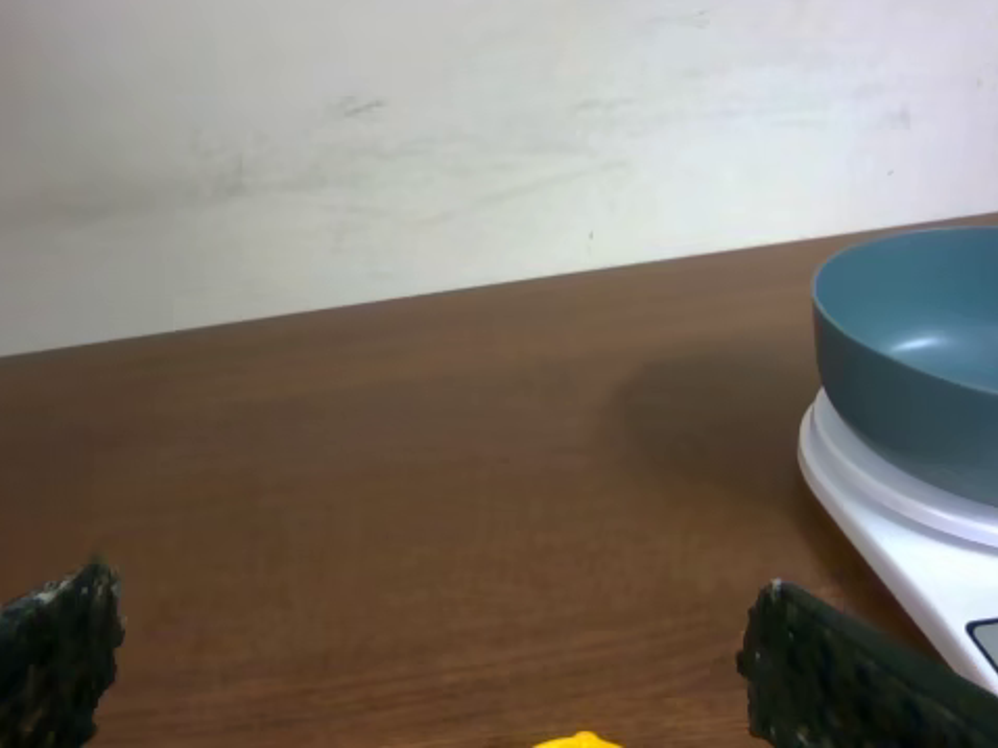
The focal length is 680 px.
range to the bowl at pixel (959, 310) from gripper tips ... 0.376 m
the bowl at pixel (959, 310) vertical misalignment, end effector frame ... 0.053 m down
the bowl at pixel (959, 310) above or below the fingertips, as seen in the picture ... above
